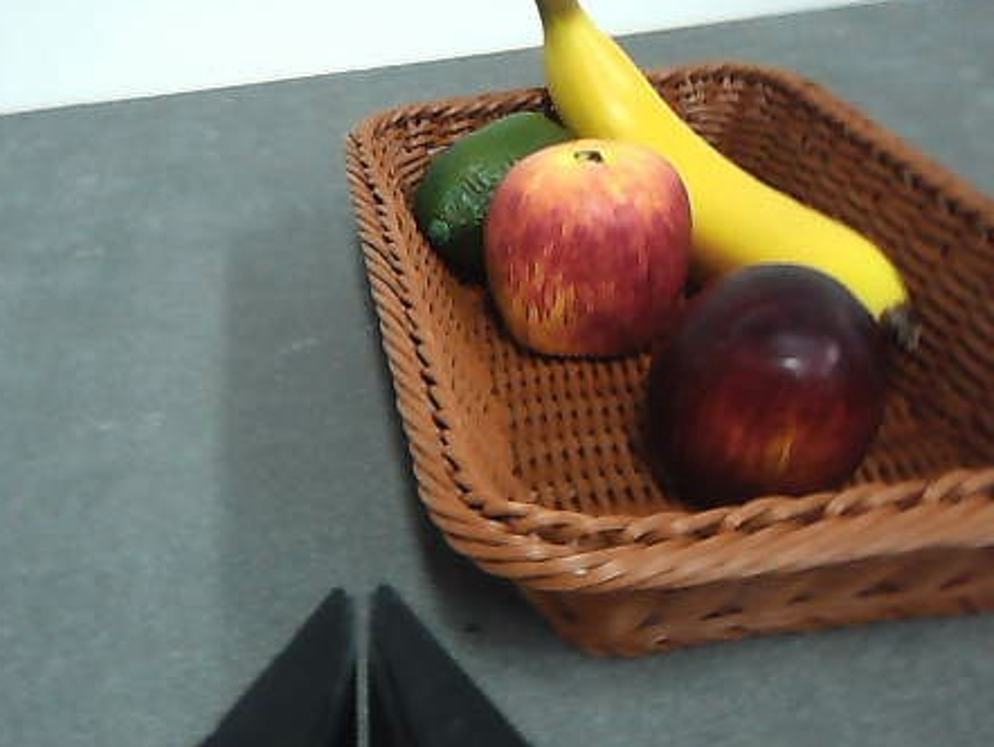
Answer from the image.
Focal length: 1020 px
In the wrist view, the vertical jog that puts the tool tip in line with the banana located at (707, 167) is 10mm up.
In the wrist view, the vertical jog that puts the tool tip in line with the green fruit located at (477, 181) is 4mm up.
Only counting the approach direction, the red-yellow apple located at (588, 246) is forward of the fingertip plane by 210mm.
Looking down the gripper's axis, the fingertips are behind the brown wicker basket located at (529, 482) by 169mm.
Horizontally, the plum located at (765, 383) is offset from the gripper to the right.
The remaining forward travel before the fingers are even with the banana located at (707, 167) is 274mm.
To line the gripper up with the green fruit located at (477, 181), it needs to move 42mm to the right.
